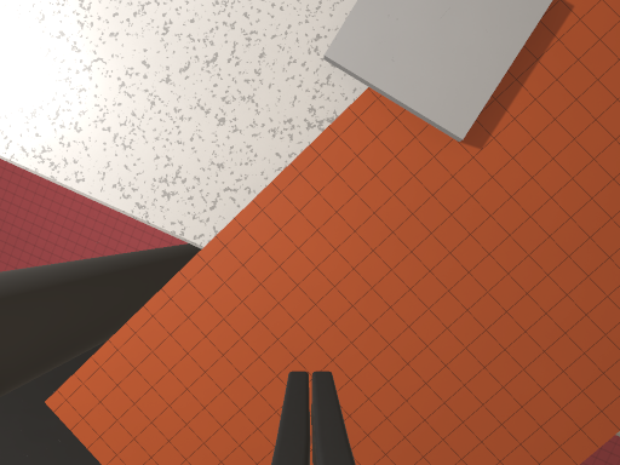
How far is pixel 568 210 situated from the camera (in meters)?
0.179

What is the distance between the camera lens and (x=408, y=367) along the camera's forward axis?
0.611 feet

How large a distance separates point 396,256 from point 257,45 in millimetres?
133

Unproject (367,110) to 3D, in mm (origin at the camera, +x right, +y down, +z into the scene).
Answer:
(30, -63, 184)

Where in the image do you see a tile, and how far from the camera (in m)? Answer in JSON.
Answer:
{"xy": [435, 52], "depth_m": 0.176}

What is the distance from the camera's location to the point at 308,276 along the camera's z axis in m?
0.188

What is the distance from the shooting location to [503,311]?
183 millimetres

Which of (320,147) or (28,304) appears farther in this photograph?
(28,304)

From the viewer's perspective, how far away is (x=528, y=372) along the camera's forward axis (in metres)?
0.183

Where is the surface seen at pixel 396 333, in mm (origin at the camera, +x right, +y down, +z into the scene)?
(45, 53, 186)

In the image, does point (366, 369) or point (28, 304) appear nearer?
point (366, 369)

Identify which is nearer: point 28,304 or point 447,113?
point 447,113

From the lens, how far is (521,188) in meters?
0.180

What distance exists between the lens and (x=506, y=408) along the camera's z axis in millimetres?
184

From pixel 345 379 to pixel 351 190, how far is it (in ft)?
0.326

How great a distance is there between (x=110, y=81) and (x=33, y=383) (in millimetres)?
554

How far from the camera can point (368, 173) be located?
185 millimetres

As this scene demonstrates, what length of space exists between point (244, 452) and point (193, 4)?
0.242 meters
